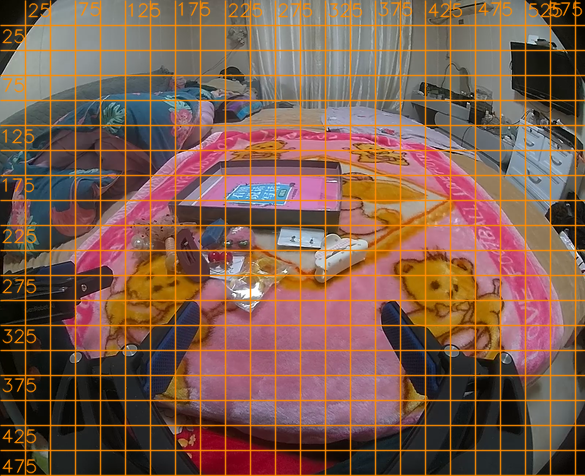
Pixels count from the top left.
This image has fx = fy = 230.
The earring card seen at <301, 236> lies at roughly 31.9cm from the camera.
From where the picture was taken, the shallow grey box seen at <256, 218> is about 33.8cm away.
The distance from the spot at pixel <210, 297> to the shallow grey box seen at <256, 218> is 14.4cm.
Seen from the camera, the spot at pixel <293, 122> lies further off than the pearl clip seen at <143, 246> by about 79.8cm.
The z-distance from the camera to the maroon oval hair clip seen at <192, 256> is 27.4cm.
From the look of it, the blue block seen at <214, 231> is 30.6cm from the camera.
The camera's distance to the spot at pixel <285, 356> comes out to 19.6cm.
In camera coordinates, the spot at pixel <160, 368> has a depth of 6.4cm.
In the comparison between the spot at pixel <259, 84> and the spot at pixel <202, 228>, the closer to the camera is the spot at pixel <202, 228>.
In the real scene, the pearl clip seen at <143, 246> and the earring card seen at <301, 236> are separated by 24.7cm, point to point.
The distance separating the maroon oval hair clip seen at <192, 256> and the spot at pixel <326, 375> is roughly 21.4cm.
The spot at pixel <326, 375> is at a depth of 18.0cm.
